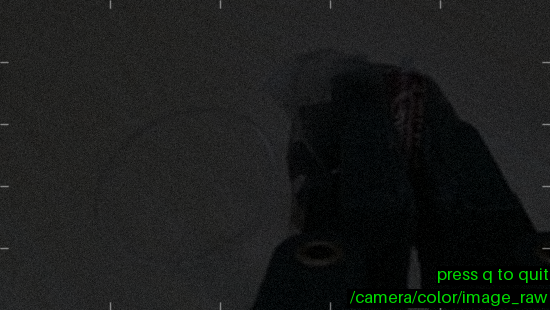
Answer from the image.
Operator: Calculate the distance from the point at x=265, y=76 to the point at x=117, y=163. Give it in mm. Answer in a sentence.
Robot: The 3D distance between the point at x=265, y=76 and the point at x=117, y=163 comes to 151 mm.
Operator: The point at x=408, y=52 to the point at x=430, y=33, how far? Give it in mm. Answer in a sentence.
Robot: The 3D distance between the point at x=408, y=52 and the point at x=430, y=33 comes to 22 mm.
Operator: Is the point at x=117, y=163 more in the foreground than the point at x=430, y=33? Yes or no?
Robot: Yes
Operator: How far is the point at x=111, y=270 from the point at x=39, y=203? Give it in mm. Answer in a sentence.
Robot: As the crow flies, the point at x=111, y=270 to the point at x=39, y=203 is 68 mm.
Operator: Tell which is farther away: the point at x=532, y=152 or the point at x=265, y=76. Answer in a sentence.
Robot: Of the point at x=532, y=152 and the point at x=265, y=76, the camera is farther from the point at x=265, y=76.
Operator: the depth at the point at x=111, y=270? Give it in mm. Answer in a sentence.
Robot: Relative to the camera, the point at x=111, y=270 sits at a depth of 323 mm.
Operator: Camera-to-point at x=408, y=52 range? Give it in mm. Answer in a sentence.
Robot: The point at x=408, y=52 sits 371 mm from the camera.
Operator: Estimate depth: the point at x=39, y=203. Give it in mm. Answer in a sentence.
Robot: The estimated depth of the point at x=39, y=203 from the camera is 356 mm.
